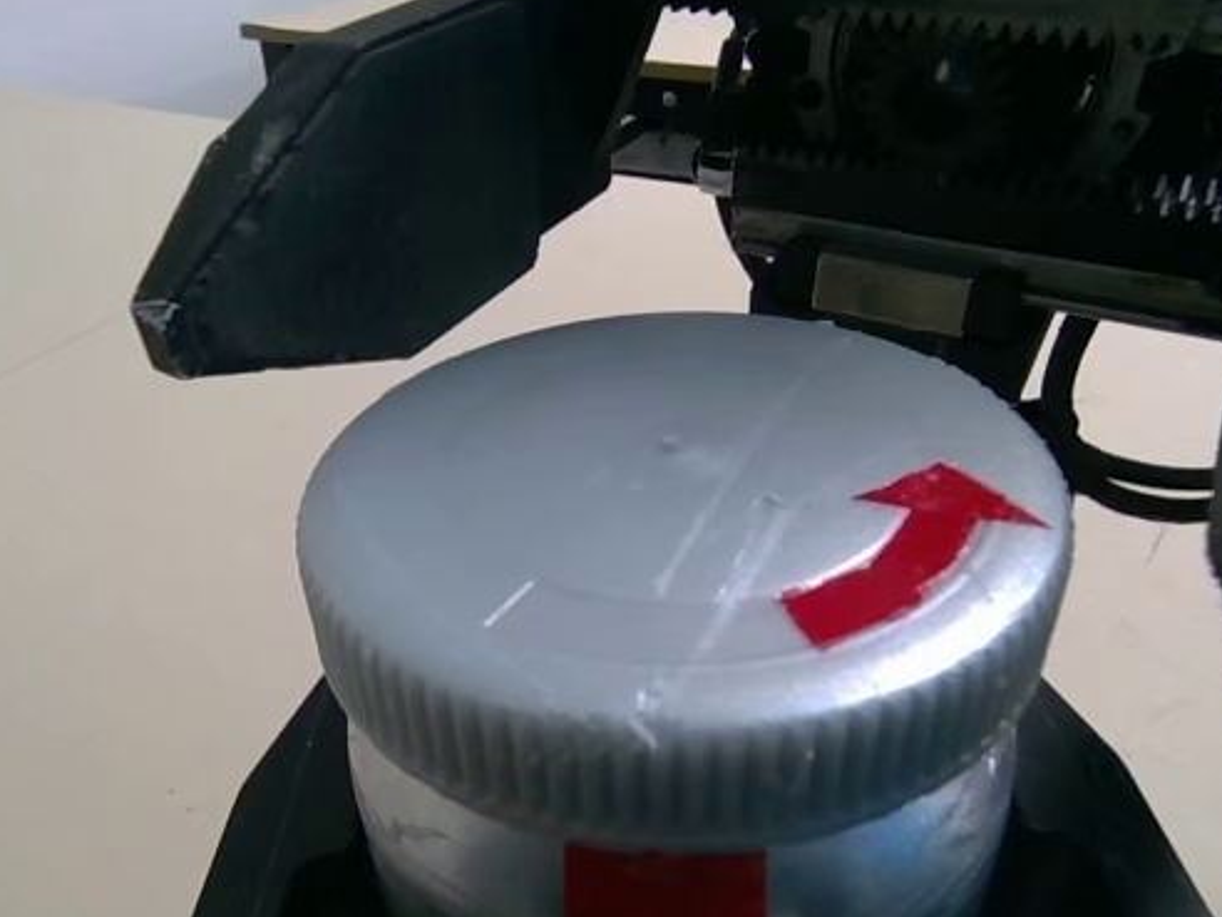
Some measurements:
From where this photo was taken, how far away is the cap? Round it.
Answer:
0.07 m
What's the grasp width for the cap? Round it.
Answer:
0.05 m
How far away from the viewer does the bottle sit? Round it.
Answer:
0.07 m
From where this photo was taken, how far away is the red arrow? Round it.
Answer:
0.07 m
